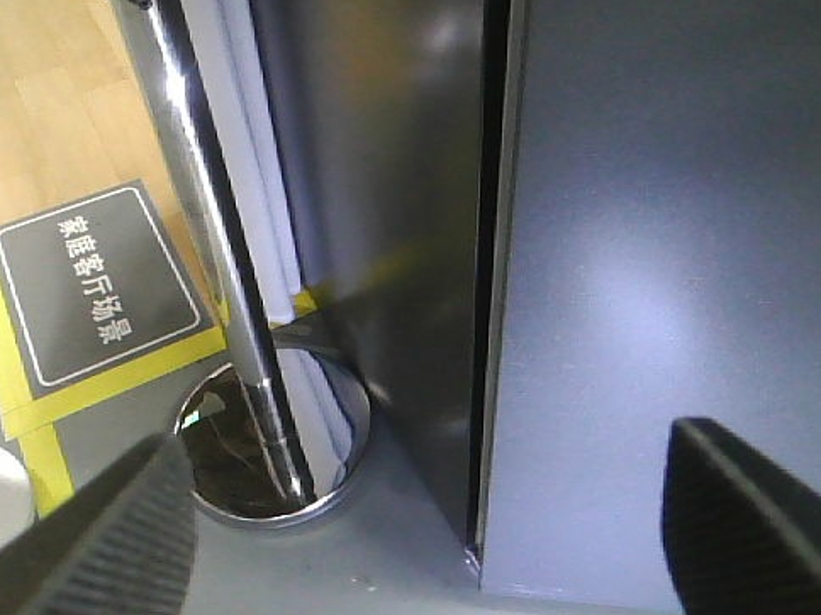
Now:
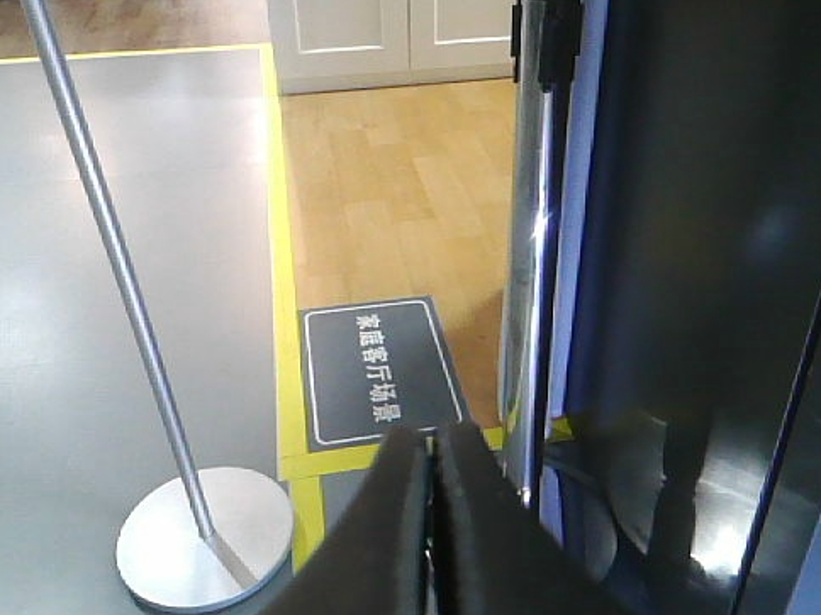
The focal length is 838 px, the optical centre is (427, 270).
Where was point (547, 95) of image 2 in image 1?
[147, 10]
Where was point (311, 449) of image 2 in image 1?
[36, 395]
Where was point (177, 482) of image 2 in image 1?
out of view
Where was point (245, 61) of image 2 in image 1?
out of view
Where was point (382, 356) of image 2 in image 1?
[97, 265]
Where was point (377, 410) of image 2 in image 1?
[104, 331]
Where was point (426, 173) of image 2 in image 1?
[107, 22]
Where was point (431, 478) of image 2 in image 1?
on the gripper
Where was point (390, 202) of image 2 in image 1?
[71, 67]
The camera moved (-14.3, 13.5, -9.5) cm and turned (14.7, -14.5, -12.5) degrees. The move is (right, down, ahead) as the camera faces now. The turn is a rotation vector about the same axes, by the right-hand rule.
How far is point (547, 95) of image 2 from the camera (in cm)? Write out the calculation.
In image 1: (147, 10)
Lens distortion: small
With the camera's turn undone = (147, 10) rotated by (-14.7, 14.5, 12.5) degrees = (410, 211)
Disparity in x = 410 − 547 = -137 px
Pixels from centre = 410 − 427 = -17 px
Depth = (focal length × move right − pixels from centre × move ahead) ÷ disparity = (838 × (-14.3) − (-17) × (-9.5)) ÷ (-137) = (-11983.4 − 161.5) ÷ (-137) = -12144.9 ÷ (-137) = 88.6 cm
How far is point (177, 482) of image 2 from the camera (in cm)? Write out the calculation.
In image 1: out of view, so can't triangulate
Depth by eye ≈ 140.4 cm
